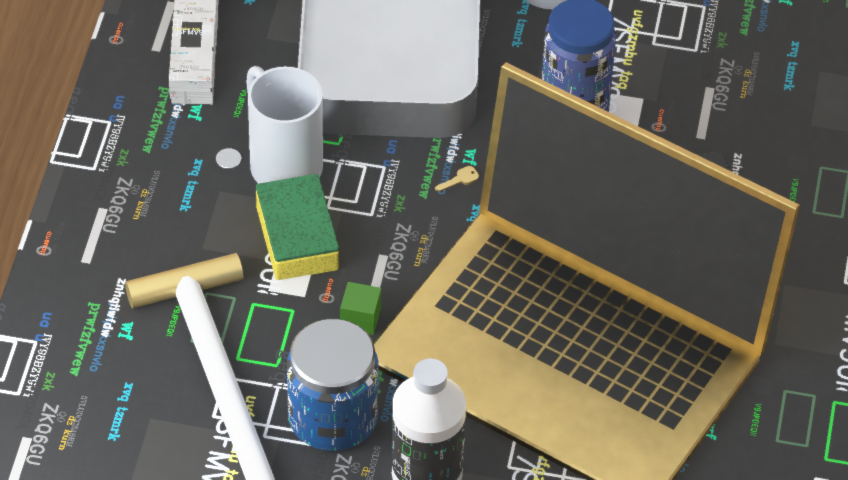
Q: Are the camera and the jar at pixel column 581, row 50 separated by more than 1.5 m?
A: yes
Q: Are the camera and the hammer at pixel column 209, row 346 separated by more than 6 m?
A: no
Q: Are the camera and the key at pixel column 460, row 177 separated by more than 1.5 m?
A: yes
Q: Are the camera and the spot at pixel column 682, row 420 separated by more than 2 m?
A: yes
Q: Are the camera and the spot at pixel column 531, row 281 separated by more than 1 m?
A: yes
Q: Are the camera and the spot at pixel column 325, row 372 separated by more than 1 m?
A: yes
